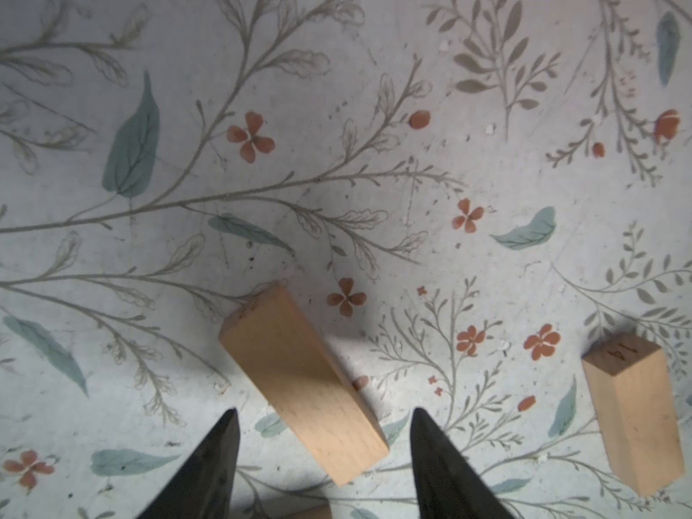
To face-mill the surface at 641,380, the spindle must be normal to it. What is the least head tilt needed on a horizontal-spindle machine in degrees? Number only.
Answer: 89
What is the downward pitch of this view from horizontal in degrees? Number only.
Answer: 72
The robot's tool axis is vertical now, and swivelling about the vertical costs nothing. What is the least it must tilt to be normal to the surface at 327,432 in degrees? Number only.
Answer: 1
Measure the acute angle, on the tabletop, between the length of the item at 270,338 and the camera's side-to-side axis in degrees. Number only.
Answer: 58
